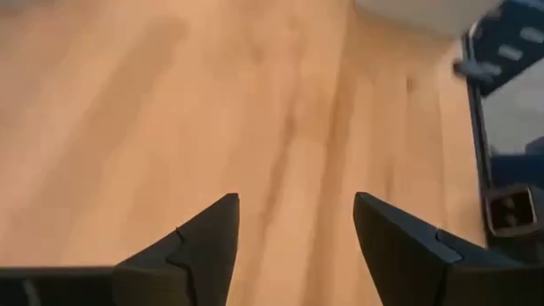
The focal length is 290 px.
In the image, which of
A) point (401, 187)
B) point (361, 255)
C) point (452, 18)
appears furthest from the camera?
point (452, 18)

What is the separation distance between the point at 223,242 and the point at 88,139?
24.7 cm

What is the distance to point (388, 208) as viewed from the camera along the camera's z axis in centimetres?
9.0

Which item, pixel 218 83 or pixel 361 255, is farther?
pixel 218 83

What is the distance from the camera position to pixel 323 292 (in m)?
0.244

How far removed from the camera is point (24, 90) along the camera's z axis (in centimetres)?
27.9

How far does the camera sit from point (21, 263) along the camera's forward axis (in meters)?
0.214

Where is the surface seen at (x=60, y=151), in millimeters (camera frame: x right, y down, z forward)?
(-190, -2, 258)

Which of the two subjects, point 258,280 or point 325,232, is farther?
point 325,232

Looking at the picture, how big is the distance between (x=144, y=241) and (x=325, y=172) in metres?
0.180

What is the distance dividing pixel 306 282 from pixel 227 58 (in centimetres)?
25.8

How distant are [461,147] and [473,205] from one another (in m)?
0.074

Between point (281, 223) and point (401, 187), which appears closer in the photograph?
point (281, 223)

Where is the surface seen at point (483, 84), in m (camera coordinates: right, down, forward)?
(0.300, -0.097, 0.409)

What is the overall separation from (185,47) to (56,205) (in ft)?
0.700

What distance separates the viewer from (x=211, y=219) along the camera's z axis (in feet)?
0.267

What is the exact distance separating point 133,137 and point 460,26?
459 millimetres

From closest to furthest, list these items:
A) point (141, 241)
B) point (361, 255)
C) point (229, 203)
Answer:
point (229, 203) → point (141, 241) → point (361, 255)

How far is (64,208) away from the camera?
0.778ft

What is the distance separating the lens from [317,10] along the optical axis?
42.1 cm

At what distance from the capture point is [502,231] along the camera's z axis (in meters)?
0.287

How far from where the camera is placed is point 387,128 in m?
0.342

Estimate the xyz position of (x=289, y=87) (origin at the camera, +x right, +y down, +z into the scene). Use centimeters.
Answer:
(2.1, -7.7, 34.3)
